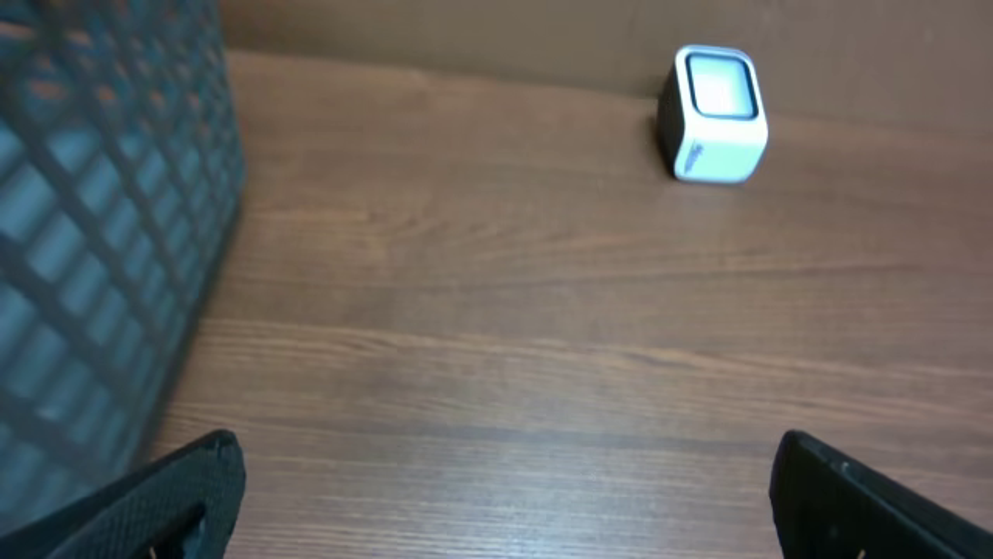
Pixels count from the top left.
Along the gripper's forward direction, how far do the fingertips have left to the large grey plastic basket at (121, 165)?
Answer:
15.3cm from the fingertips.
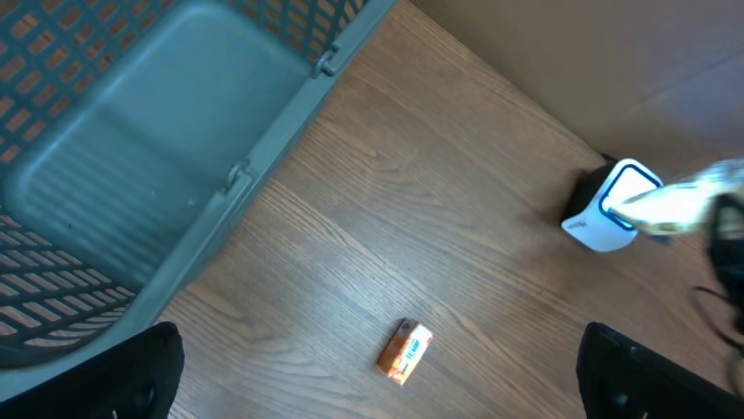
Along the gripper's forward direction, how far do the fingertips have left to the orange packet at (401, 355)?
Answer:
26.6cm from the fingertips.
